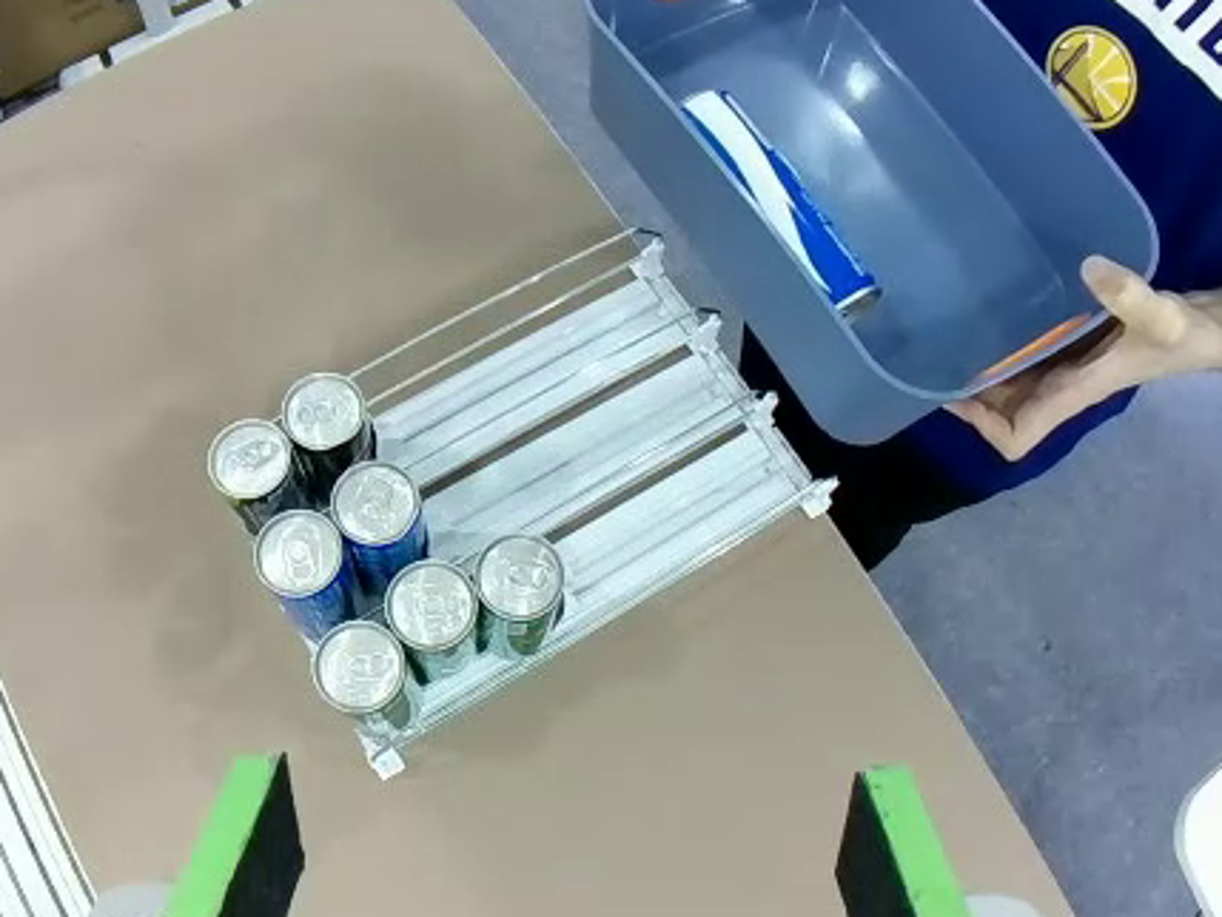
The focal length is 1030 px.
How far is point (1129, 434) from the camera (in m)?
1.81
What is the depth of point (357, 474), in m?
0.59
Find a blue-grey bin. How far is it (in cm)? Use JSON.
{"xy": [804, 4], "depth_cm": 55.5}
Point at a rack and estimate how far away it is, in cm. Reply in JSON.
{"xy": [576, 411], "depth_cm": 76.2}
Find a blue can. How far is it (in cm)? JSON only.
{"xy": [300, 553], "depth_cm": 57.2}
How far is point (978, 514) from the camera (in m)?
1.74
